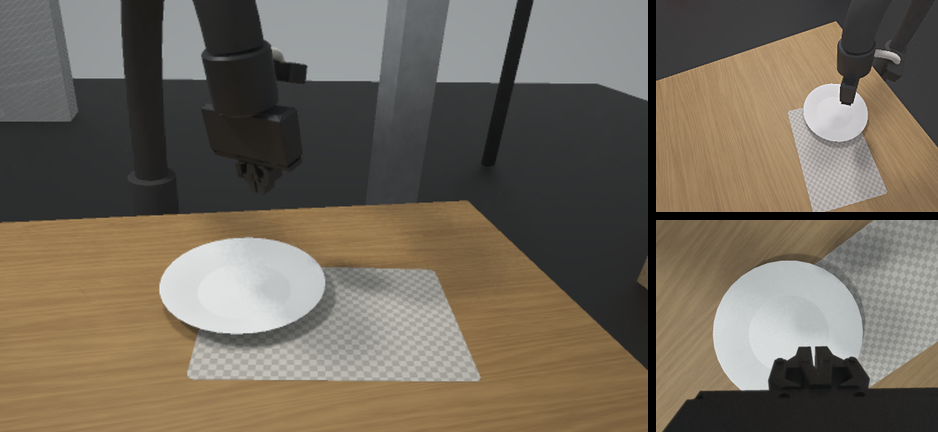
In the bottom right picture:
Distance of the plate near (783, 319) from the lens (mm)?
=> 271 mm
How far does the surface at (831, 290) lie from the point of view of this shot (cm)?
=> 25.5 cm
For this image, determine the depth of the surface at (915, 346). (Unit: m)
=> 0.299 m
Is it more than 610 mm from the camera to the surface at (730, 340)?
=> nope
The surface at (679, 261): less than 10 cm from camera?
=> nope
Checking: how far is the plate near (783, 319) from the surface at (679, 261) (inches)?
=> 6.6 in
